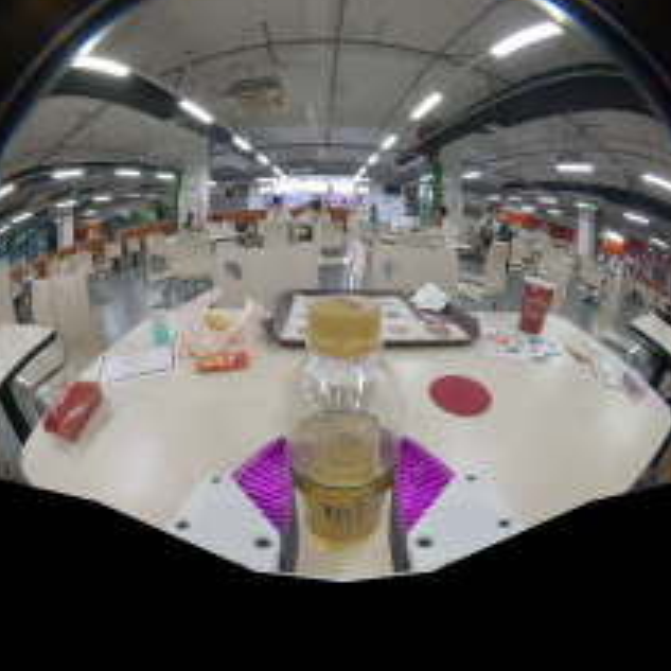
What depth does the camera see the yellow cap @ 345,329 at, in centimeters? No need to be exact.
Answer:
roughly 9 cm
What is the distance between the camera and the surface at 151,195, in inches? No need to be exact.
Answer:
roughly 233 in
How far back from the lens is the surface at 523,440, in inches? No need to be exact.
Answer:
roughly 10 in
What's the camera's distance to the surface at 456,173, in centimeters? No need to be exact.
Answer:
roughly 580 cm
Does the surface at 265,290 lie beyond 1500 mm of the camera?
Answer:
no
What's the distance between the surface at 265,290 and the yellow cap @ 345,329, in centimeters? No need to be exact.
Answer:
roughly 82 cm
